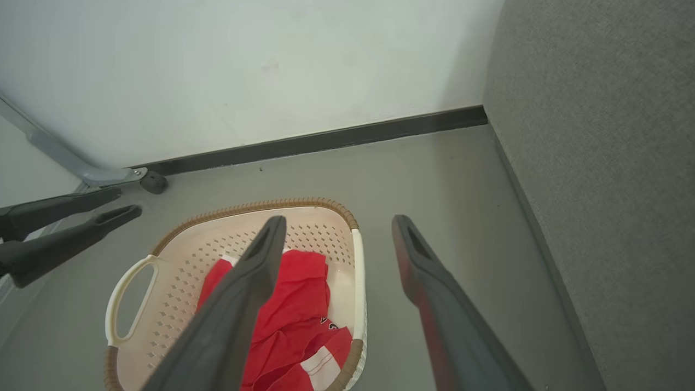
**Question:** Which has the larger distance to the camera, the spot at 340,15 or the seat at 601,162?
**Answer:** The spot at 340,15

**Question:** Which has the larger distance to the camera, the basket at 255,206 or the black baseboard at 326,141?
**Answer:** The black baseboard

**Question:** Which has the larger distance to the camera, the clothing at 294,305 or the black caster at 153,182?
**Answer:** The black caster

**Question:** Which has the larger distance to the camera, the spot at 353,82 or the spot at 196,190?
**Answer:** The spot at 196,190

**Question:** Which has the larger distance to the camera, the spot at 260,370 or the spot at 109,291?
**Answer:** The spot at 109,291

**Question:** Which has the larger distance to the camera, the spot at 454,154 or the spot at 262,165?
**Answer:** The spot at 262,165

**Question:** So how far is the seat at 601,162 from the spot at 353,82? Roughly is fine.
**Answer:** ~41 centimeters

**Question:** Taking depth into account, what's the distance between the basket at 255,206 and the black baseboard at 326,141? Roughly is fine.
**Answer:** ~30 centimeters

